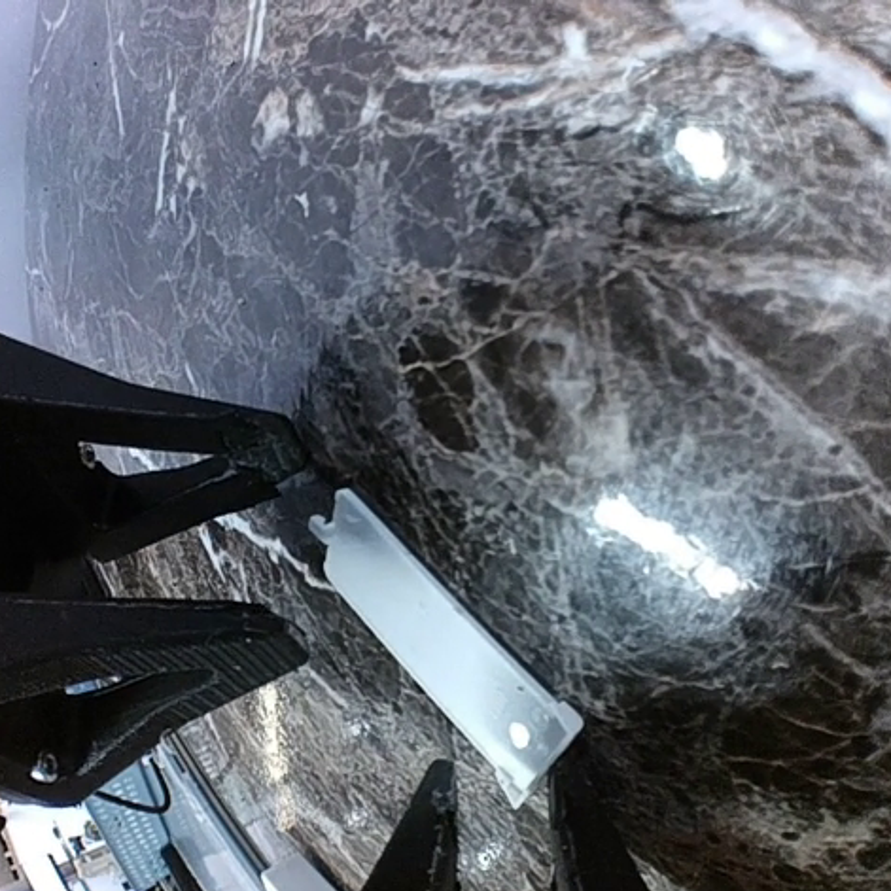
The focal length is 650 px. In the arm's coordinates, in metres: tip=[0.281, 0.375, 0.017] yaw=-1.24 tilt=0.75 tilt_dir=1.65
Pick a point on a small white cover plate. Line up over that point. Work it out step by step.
Small white cover plate: pixel (437, 636)
Going straight down, the gripper lands at: (533, 761)
Offset right in the image ≈ -0.021 m
Offset up in the image ≈ 0.017 m
Image right, in the arm's axes = (cos(yaw), sin(yaw)) = (cos(-1.24), sin(-1.24)) = (0.325, -0.946)
Image up, in the arm's axes = (-sin(yaw), cos(yaw)) = (0.946, 0.325)
Move = offset right * image right + offset up * image up = -0.021 * (0.325, -0.946) + 0.017 * (0.946, 0.325) = (0.009, 0.025) m
Goal = tip + move = (0.281, 0.375) + (0.009, 0.025) = (0.290, 0.400) m
Length of the move = sqrt(0.009^2 + 0.025^2) = 0.027 m
Lined up before moving (within 0.02 m)? 0.027 >= 0.02, so no
